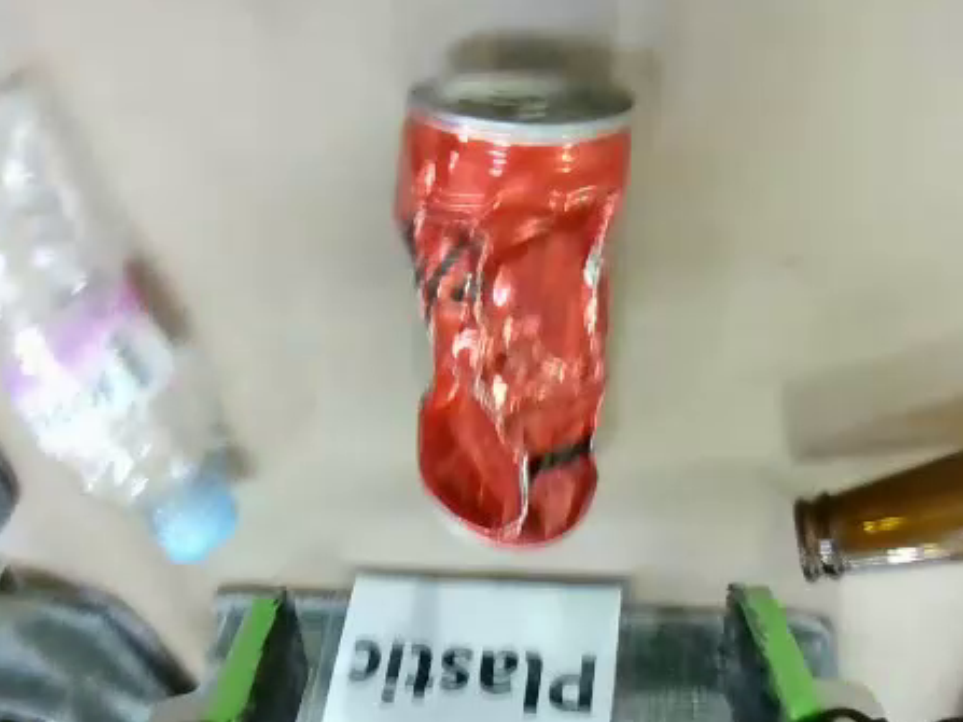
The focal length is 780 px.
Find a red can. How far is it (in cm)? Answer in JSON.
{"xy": [515, 156], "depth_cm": 15.1}
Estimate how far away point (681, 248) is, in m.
0.202
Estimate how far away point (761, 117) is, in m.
0.175
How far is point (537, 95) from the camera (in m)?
0.173
